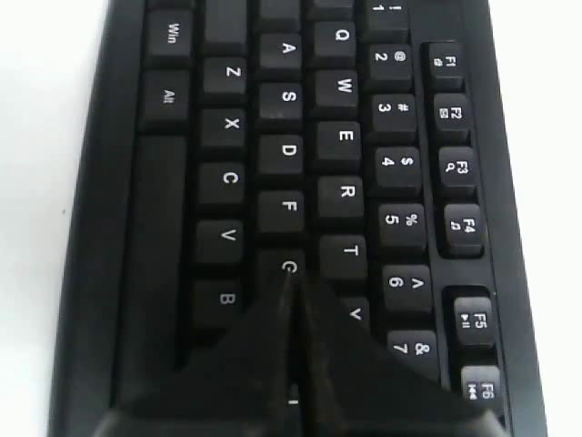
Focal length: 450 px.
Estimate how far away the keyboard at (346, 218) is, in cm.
14.5
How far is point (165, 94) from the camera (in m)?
0.151
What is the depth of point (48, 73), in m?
0.172
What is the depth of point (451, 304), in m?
0.134
